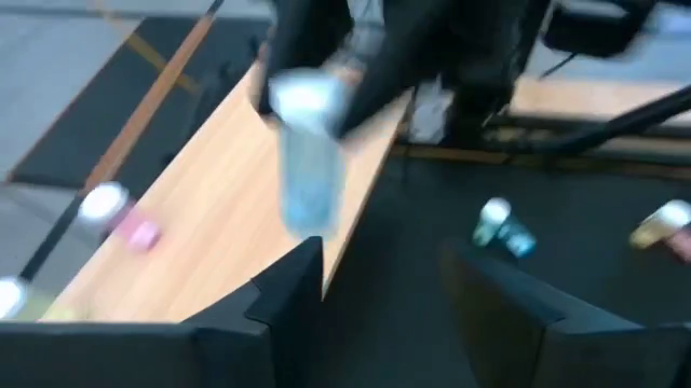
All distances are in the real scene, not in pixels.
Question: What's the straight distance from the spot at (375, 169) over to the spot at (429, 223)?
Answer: around 164 mm

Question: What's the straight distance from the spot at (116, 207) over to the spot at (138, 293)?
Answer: around 73 mm

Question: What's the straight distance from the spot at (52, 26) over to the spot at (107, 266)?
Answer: around 3060 mm

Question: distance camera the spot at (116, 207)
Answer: around 249 mm

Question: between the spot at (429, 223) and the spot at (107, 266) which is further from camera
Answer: the spot at (429, 223)

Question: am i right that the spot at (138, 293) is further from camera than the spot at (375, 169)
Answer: no

